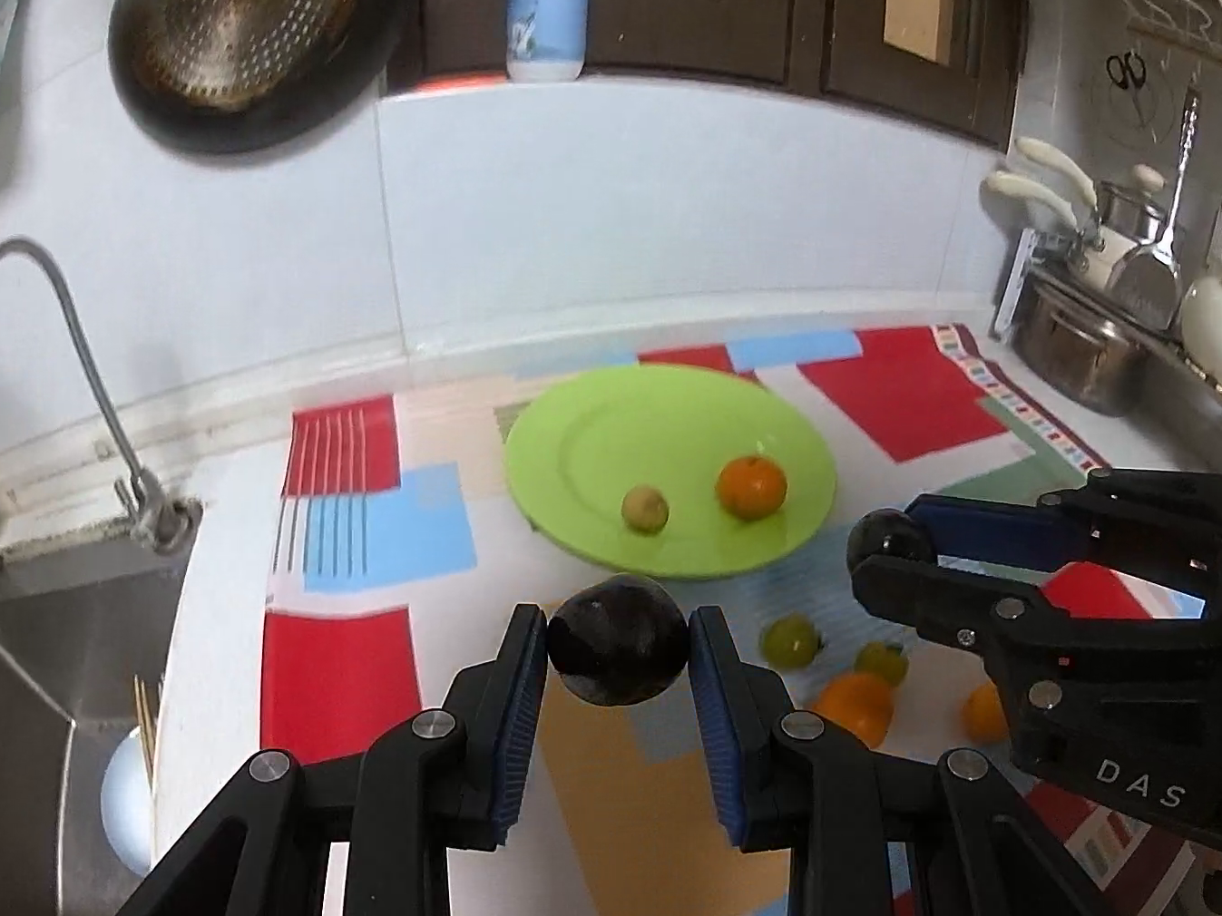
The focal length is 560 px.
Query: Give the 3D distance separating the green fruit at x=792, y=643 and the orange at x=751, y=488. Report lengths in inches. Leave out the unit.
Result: 4.0
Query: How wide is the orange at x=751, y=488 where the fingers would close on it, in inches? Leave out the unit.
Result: 1.7
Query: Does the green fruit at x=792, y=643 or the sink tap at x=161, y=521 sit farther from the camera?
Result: sink tap
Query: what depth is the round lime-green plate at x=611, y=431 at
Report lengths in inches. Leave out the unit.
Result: 15.8
